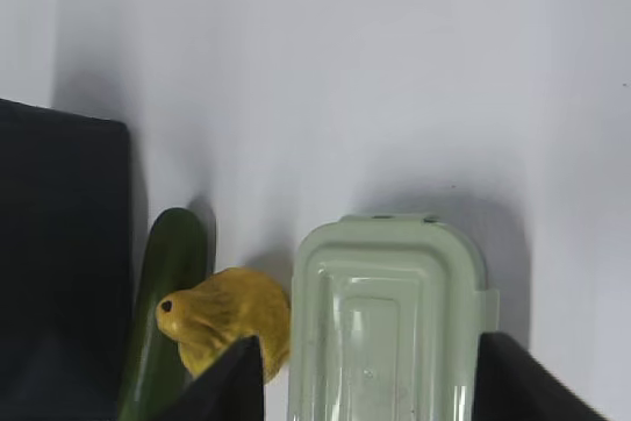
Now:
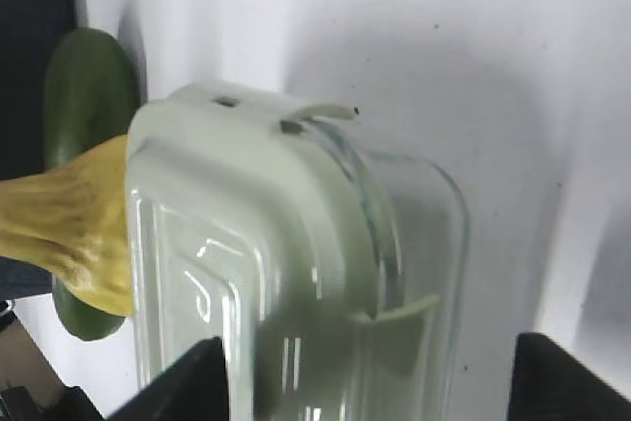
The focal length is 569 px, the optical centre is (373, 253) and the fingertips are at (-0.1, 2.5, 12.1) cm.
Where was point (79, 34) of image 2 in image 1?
[175, 211]
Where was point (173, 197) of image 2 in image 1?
[357, 261]
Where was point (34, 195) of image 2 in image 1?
[202, 297]
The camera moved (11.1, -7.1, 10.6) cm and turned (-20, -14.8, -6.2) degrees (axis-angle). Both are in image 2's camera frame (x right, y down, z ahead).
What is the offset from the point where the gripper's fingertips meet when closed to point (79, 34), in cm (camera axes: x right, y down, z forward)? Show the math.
Same point in image 1: (175, 211)
Lens distortion: small
Without the rotation = (175, 211) rotated by (20, 14.8, 6.2) degrees = (336, -10)
Parallax in x = 336 - 79 = 257 px
Pixels from centre = 336 - 373 = -37 px
Depth = (focal length * move right - pixels from centre * move ahead) / parallax = (569 * 11.1 - (-37) * 10.6) / 257 = (6315.9 - (-392.2)) / 257 = 6708.1 / 257 = 26.1 cm
Right of the camera ~ -13.3 cm
Down from the camera ~ -9.9 cm
Offset = (right, down, depth) - fingertips = (-13.3, -9.9, 26.1) - (-0.1, 2.5, 12.1) = (-13.2, -12.4, 14.0) cm
If I closed now, would that point be between the fingertips? no
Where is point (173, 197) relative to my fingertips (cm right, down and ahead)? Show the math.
Same point in image 1: (357, 261)
Lens distortion: small
Without the rotation = (357, 261) rotated by (20, 14.8, 6.2) degrees = (522, 58)
Parallax in x = 522 - 173 = 349 px
Pixels from centre = 522 - 373 = 149 px
Depth = (focal length * move right - pixels from centre * move ahead) / parallax = (569 * 11.1 - 149 * 10.6) / 349 = (6315.9 - 1579.4) / 349 = 4736.5 / 349 = 13.6 cm
Right of the camera = (x - centre x) * depth / focal length = (173 - 373) * 13.6 / 569 = -4.8 cm
Down from the camera = (y - centre y) * depth / focal length = (197 - 253) * 13.6 / 569 = -1.3 cm
Offset = (right, down, depth) - fingertips = (-4.8, -1.3, 13.6) - (-0.1, 2.5, 12.1) = (-4.7, -3.8, 1.5) cm
If I closed now, would that point be between the fingertips? no
